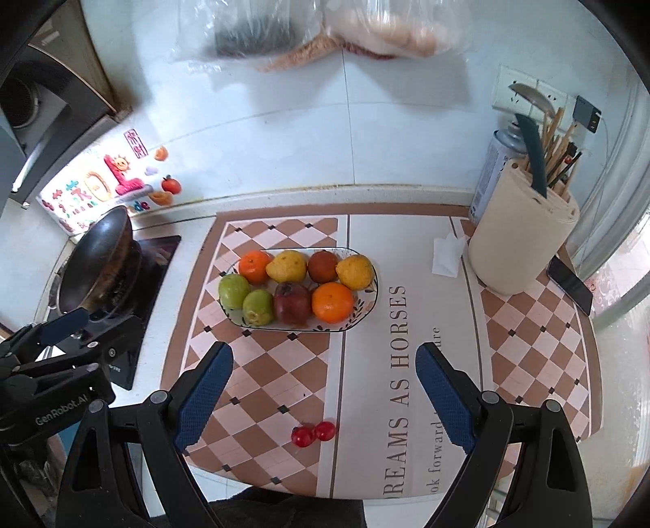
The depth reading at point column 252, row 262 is 42.8 centimetres.
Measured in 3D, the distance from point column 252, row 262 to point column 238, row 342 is 14.4 centimetres.
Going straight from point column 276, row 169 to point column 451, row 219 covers 40.1 centimetres.
